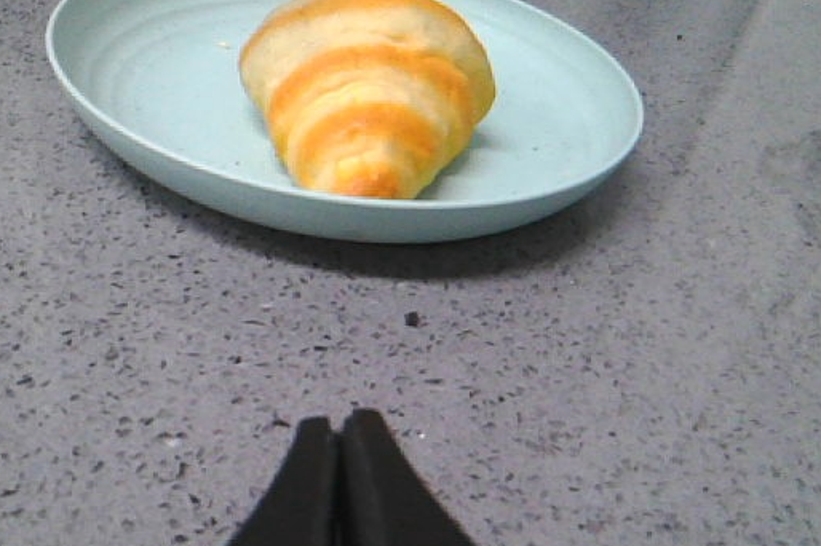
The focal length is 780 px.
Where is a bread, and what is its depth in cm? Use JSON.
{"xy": [364, 85], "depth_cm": 23.0}
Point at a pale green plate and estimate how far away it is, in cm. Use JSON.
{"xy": [150, 71], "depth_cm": 29.3}
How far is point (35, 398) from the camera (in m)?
0.170
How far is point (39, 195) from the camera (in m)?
0.228
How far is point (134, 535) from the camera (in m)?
0.149
